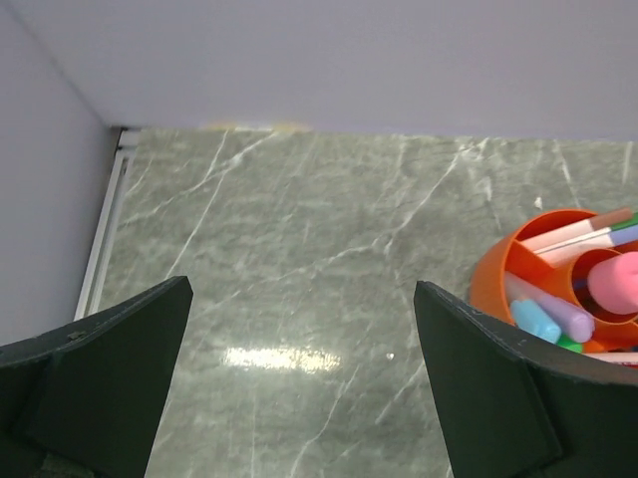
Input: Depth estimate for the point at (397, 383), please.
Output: 39.7 cm.
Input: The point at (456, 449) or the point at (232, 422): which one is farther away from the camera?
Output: The point at (232, 422) is deeper.
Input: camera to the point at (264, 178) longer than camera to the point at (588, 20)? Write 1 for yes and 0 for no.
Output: 1
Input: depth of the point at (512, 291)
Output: Around 32.8 cm.
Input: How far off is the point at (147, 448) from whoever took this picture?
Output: Its depth is about 11.3 cm.
